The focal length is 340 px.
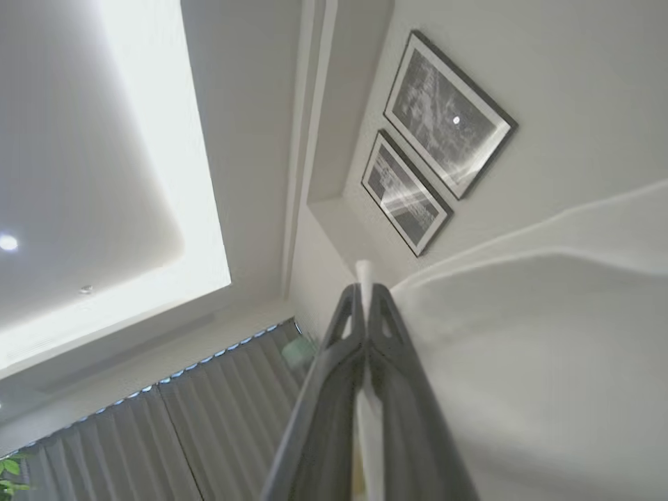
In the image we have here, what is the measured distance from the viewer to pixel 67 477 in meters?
2.911

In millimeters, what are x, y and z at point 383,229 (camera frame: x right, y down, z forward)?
(324, -138, 2193)

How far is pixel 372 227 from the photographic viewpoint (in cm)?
231.2

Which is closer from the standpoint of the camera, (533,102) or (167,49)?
(533,102)

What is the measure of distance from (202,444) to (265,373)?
0.861 meters

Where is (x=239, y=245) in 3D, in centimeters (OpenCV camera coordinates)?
(-76.3, -3.5, 282.8)

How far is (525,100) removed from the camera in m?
1.151

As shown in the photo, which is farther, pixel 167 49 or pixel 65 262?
pixel 65 262

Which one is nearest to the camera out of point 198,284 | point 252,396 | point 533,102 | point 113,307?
point 533,102

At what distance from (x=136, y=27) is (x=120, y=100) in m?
0.342

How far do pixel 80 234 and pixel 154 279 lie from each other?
0.760 metres

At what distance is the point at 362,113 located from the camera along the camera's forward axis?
6.414 feet

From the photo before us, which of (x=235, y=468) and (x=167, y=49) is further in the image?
(x=235, y=468)

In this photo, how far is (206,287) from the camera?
312.9cm

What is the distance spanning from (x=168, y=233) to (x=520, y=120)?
224.6cm

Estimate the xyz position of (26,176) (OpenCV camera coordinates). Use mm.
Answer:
(-1448, -349, 1676)

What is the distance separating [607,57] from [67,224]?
2.560 meters

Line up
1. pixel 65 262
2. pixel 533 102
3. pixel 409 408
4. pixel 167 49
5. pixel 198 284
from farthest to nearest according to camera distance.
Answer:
pixel 198 284 → pixel 65 262 → pixel 167 49 → pixel 533 102 → pixel 409 408

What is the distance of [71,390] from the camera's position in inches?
127.43

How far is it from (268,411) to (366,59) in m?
3.238

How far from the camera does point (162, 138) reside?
1.852 metres

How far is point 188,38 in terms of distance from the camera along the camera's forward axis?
1.471 m

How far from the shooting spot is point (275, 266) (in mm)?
3396
